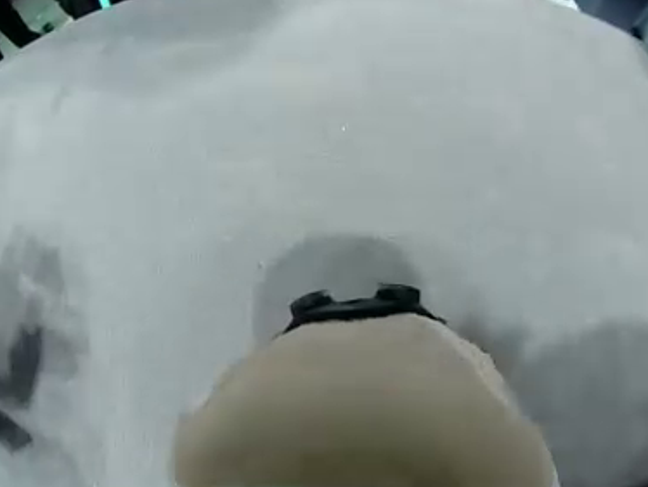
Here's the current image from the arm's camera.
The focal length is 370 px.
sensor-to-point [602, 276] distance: 140 millimetres
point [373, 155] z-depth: 166 millimetres
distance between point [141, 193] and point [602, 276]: 232 millimetres
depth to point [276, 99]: 181 millimetres
